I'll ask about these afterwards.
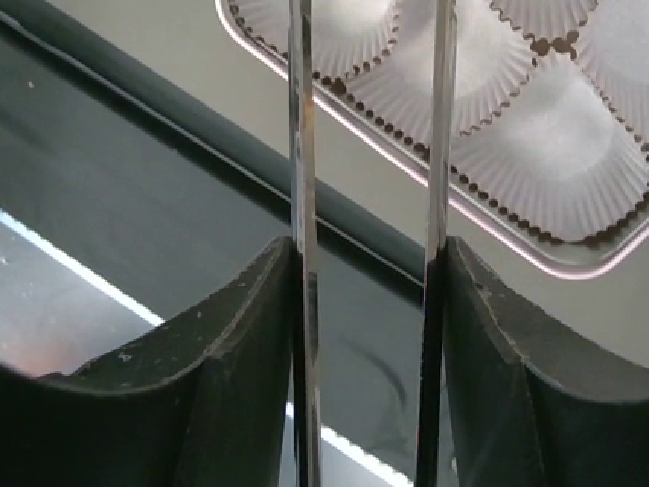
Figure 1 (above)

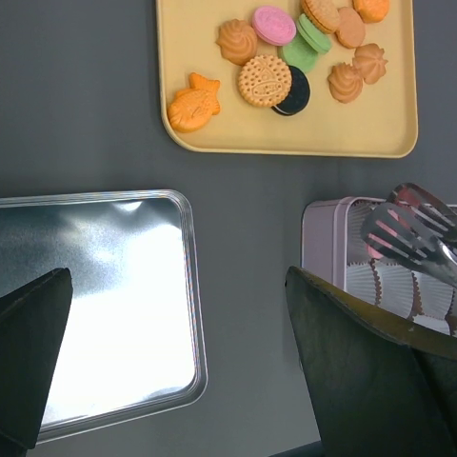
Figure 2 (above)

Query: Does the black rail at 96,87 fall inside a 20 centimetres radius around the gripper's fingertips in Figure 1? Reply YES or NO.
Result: NO.
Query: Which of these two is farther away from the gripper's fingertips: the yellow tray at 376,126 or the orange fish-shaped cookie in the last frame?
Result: The yellow tray.
